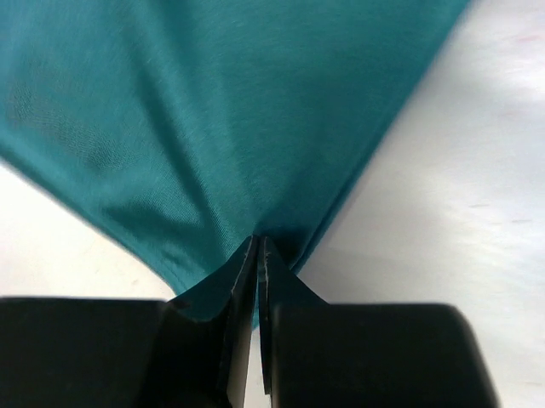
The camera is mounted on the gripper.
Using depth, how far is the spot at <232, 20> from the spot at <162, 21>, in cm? 3.2
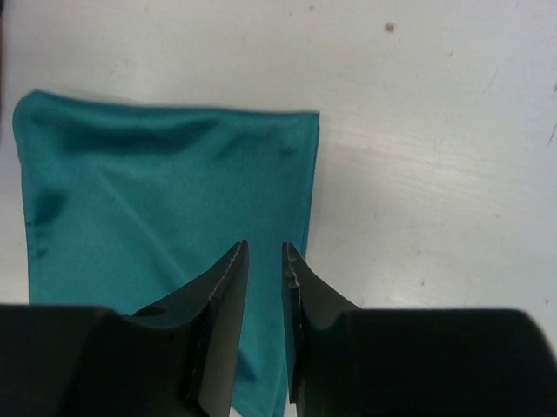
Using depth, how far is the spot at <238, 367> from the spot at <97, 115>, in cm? 23.6
